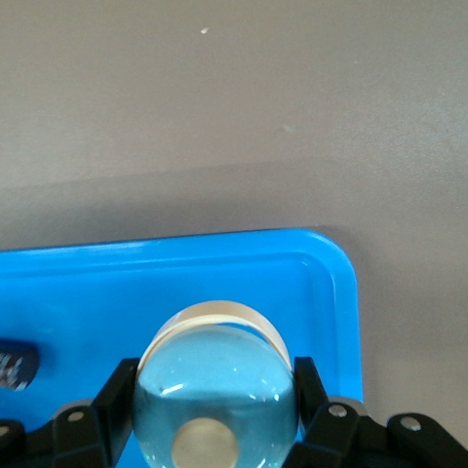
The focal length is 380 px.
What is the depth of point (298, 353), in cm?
26.3
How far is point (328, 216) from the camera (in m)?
0.250
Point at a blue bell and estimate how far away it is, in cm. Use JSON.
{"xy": [216, 391], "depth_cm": 11.6}
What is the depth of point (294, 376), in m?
0.144
